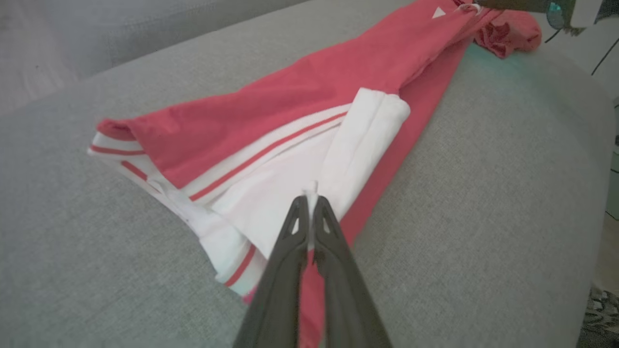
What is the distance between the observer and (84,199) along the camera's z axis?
151 millimetres

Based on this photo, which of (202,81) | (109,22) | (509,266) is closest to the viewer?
(509,266)

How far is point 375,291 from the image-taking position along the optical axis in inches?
5.80

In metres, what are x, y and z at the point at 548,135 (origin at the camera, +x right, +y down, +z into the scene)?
(0.281, -0.057, 0.264)

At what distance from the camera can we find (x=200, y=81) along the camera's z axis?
8.70 inches

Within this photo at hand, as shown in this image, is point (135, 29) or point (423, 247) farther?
point (135, 29)

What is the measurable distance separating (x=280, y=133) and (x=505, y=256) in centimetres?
19.6

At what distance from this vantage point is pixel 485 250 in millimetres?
176

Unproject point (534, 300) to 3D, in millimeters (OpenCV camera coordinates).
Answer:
(170, 88, 169)

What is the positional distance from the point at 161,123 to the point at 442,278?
20.2 centimetres

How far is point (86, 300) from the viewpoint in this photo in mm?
123

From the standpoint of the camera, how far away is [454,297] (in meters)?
0.156

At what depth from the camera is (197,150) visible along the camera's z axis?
0.144m

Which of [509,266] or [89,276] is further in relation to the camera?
[509,266]

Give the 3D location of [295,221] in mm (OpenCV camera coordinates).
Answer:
(-5, 14, 89)

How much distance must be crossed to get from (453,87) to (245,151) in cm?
25.1

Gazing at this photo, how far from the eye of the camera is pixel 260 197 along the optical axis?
136 millimetres

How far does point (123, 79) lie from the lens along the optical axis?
21.7 centimetres

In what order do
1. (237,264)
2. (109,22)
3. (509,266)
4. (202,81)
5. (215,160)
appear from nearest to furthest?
1. (237,264)
2. (215,160)
3. (509,266)
4. (202,81)
5. (109,22)

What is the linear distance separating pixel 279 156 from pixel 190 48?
0.661 feet

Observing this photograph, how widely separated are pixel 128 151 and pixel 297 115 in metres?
0.106

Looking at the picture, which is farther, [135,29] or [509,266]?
[135,29]

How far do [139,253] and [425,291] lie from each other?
18.1 cm
